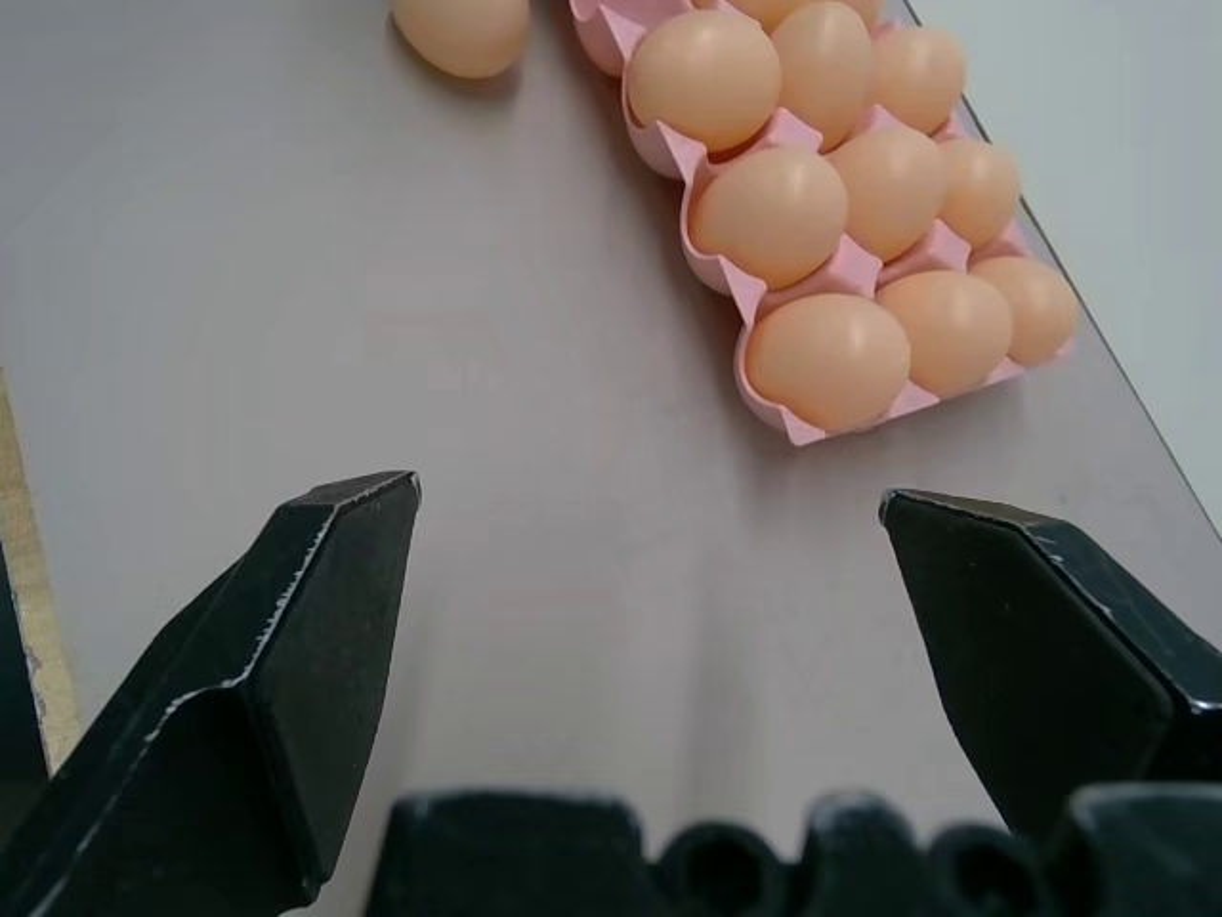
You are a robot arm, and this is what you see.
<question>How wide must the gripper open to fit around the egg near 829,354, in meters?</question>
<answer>Somewhere near 0.042 meters.</answer>
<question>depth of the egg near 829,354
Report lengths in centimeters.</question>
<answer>Roughly 20.3 centimeters from the viewpoint.</answer>
